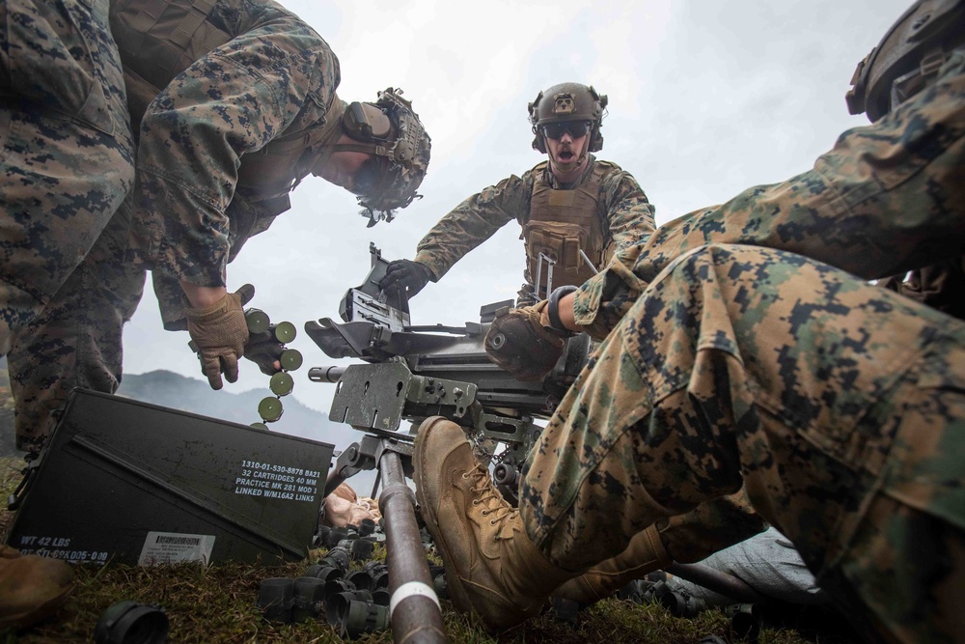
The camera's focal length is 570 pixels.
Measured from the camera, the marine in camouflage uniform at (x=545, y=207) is 1.735 m away.
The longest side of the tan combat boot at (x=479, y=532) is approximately 0.277 m.
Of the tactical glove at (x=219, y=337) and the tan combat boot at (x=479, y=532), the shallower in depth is the tan combat boot.
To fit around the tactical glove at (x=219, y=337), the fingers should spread 0.095 m.
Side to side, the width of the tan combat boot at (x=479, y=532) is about 0.110 m.
